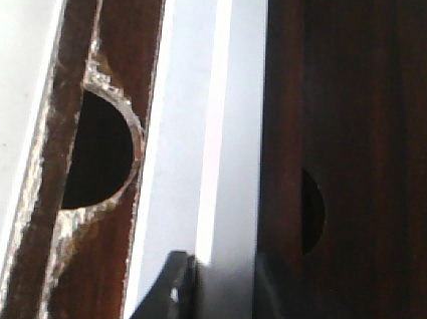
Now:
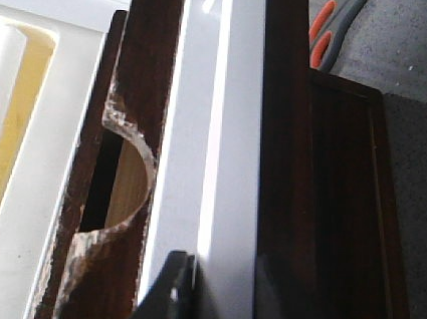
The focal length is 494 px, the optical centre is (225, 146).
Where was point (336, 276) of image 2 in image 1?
[413, 189]
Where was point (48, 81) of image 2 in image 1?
out of view
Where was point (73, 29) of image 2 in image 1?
out of view
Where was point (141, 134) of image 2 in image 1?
moved
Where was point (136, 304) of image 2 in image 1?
on the gripper
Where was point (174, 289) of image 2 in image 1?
on the gripper
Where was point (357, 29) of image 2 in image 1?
out of view
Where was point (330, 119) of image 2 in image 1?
out of view
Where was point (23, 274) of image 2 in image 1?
out of view
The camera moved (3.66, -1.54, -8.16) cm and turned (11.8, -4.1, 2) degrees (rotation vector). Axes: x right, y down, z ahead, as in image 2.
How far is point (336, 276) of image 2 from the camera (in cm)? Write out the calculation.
Match in image 1: (413, 189)
Lens distortion: small
With the camera's turn undone = (413, 189) rotated by (-11.8, 4.1, -2) degrees = (467, 290)
Disparity in x = 467 - 336 = 131 px
Pixels from centre = 467 - 225 = 242 px
Depth = (focal length × move right - pixels from centre × move ahead) / disparity = (494 × 3.66 - 242 × (-8.16)) / 131 = (1808.04 - (-1974.72)) / 131 = 3782.76 / 131 = 28.9 cm
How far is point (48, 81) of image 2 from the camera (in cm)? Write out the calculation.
Match in image 1: out of view, so can't triangulate
Depth ≈ 29.6 cm
